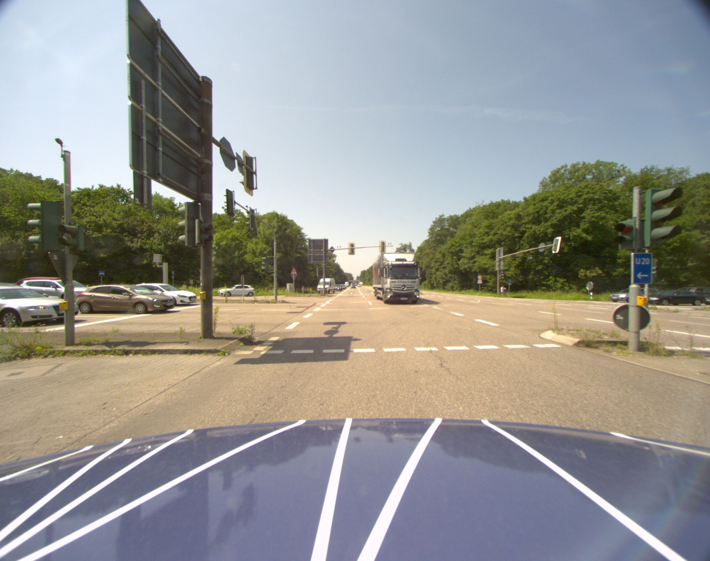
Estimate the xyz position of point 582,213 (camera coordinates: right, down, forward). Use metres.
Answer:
(30.63, -9.02, 36.60)

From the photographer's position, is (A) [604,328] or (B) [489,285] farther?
(B) [489,285]

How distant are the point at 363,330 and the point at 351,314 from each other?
500cm

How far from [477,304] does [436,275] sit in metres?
55.9

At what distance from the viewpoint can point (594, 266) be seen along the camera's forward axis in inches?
1492

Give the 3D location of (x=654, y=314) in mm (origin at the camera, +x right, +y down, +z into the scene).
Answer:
(17348, 1970, 15711)

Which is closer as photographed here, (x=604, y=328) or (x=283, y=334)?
(x=283, y=334)

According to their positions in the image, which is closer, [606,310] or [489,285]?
[606,310]

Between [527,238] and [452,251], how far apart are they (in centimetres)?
1789

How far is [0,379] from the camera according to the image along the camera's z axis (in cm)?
468

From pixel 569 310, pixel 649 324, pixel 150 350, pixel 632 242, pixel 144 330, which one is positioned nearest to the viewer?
pixel 632 242

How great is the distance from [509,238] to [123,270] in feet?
184

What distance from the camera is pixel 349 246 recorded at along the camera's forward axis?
105 ft

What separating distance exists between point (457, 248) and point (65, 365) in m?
58.7

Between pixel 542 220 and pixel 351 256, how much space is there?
30.4 m

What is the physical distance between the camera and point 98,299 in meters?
12.5

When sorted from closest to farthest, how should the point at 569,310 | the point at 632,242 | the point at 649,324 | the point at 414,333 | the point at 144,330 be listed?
the point at 632,242
the point at 414,333
the point at 144,330
the point at 649,324
the point at 569,310

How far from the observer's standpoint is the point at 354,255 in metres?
32.9

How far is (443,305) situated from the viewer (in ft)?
60.9

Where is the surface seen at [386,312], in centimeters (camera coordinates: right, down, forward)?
(170, 176, 1461)

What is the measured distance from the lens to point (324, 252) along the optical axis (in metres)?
31.5

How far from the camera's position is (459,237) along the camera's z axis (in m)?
58.3

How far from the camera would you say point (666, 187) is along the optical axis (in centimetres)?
3539
